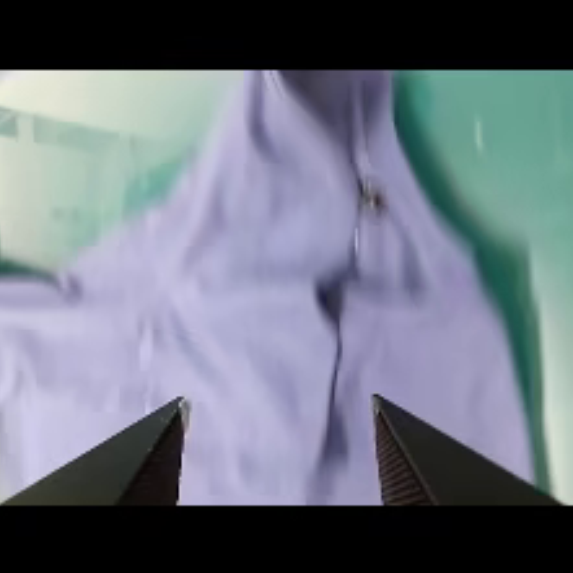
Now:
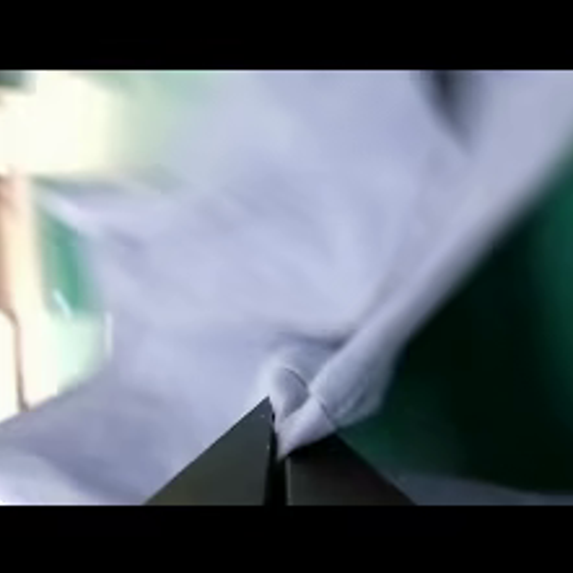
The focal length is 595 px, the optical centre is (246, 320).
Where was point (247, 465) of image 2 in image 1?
on the gripper
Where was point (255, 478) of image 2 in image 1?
on the gripper
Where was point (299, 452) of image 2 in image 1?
on the gripper
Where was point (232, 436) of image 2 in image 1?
on the gripper
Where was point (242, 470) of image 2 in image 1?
on the gripper
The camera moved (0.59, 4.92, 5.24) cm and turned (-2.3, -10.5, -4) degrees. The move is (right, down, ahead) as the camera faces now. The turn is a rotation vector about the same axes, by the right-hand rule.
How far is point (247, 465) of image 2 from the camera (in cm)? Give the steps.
Same point in image 1: it moves with the camera, so can't triangulate
Depth by eye ≈ 14.1 cm
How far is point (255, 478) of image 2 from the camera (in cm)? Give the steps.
Same point in image 1: it moves with the camera, so can't triangulate
Depth by eye ≈ 13.5 cm
